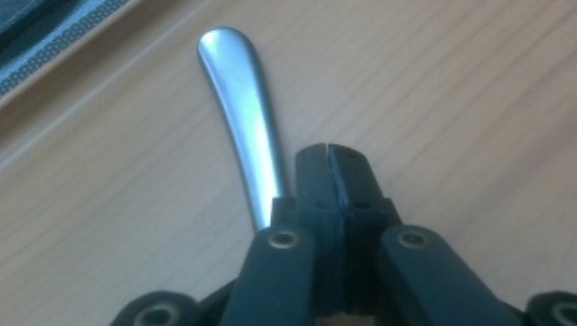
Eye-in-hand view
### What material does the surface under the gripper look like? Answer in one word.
Wood

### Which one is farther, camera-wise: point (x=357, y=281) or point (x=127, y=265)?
point (x=127, y=265)

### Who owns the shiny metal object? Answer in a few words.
Can't tell from the photo.

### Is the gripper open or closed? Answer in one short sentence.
The gripper is closed.

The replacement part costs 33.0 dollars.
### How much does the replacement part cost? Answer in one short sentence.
The replacement part costs 33.0 dollars.

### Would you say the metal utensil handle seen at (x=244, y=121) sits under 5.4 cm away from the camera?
No

